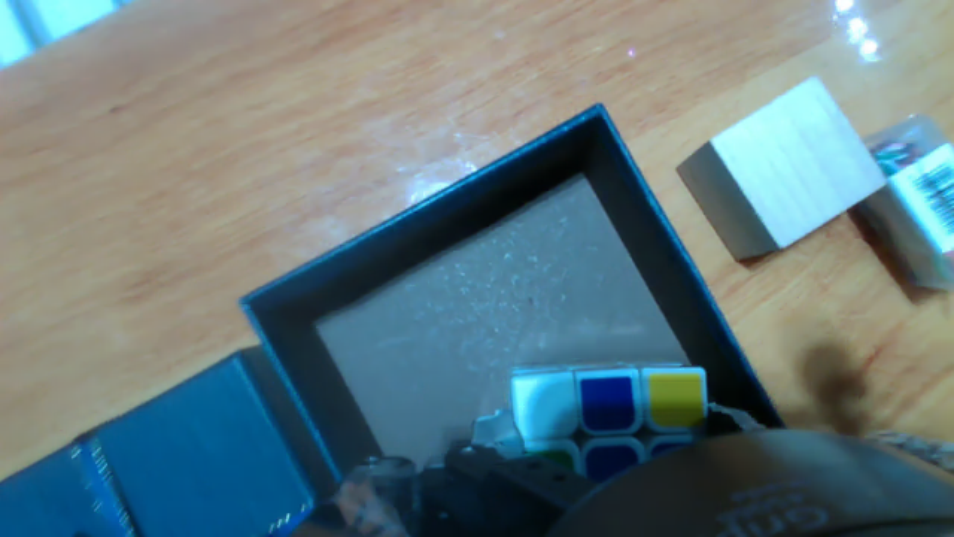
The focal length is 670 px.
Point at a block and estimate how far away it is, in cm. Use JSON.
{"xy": [780, 173], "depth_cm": 25.6}
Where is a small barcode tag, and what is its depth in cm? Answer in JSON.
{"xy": [921, 184], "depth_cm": 25.5}
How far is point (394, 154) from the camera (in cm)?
31.0
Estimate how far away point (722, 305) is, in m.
0.305
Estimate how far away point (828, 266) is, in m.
0.305
